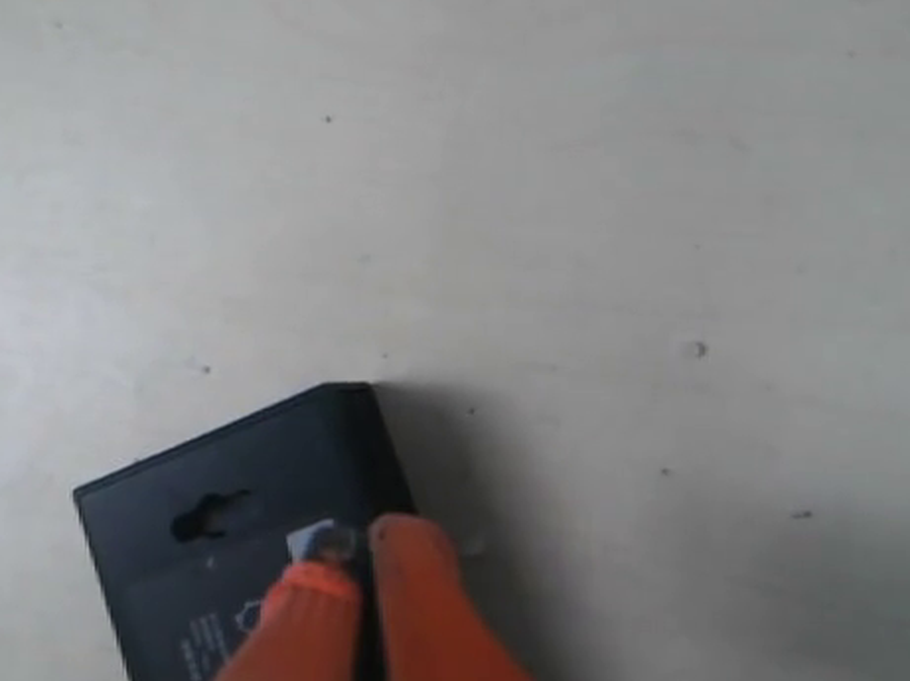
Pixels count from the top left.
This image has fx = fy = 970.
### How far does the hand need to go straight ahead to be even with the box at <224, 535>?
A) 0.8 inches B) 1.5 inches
B)

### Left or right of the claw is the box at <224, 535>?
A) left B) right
A)

